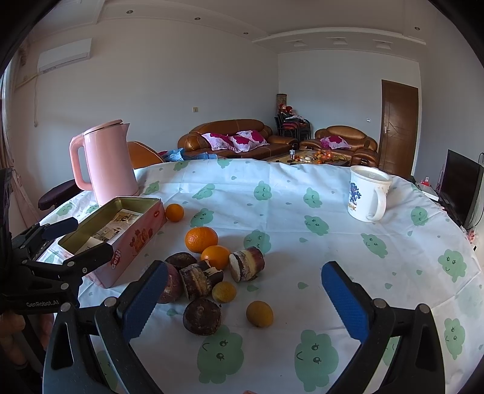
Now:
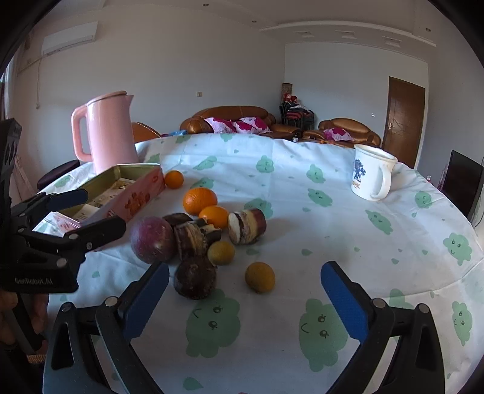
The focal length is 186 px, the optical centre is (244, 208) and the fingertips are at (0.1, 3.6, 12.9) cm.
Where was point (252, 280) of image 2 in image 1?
[253, 316]
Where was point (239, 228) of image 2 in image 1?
[239, 269]
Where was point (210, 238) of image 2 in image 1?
[213, 279]
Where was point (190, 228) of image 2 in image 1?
[194, 273]
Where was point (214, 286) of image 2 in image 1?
[219, 324]
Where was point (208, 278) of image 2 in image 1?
[214, 318]
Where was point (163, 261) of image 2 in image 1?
[171, 300]
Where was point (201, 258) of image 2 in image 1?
[207, 301]
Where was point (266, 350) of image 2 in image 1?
[266, 376]
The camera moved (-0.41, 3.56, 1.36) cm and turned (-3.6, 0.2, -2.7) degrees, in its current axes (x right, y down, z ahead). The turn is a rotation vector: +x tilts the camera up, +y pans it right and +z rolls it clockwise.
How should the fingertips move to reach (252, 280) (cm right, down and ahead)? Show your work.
Same point in image 1: (253, 316)
Lens distortion: too large to triangulate
Depth by eye ≈ 15.6 cm
Right of the camera ≈ 0.7 cm
Down from the camera ≈ 6.3 cm
From the fingertips = (right, down, depth) - fingertips = (0.7, 6.3, 15.6) - (0.1, 3.6, 12.9) = (0.6, 2.7, 2.7) cm
Between the fingers? no
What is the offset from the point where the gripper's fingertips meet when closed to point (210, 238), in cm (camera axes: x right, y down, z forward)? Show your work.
Same point in image 1: (213, 279)
Lens distortion: too large to triangulate
Depth by eye ≈ 18.7 cm
Right of the camera = (x - centre x) × depth / focal length = (210 - 244) × 18.7 / 186 = -3.4 cm
Down from the camera = (y - centre y) × depth / focal length = (238 - 208) × 18.7 / 186 = 3.0 cm
From the fingertips = (right, down, depth) - fingertips = (-3.4, 3.0, 18.7) - (0.1, 3.6, 12.9) = (-3.5, -0.6, 5.8) cm
Between the fingers? no
